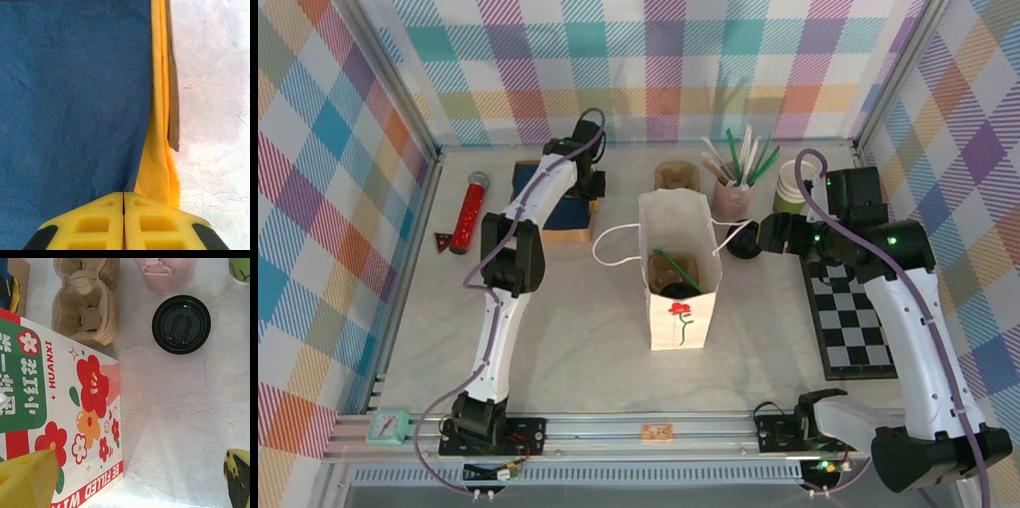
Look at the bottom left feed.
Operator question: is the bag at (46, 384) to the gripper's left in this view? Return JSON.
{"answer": true}
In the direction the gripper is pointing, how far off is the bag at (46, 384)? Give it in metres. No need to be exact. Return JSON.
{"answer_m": 0.12}
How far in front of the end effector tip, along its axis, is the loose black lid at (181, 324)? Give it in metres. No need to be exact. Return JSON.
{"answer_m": 0.28}
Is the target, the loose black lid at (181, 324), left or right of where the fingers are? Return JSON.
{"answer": "right"}
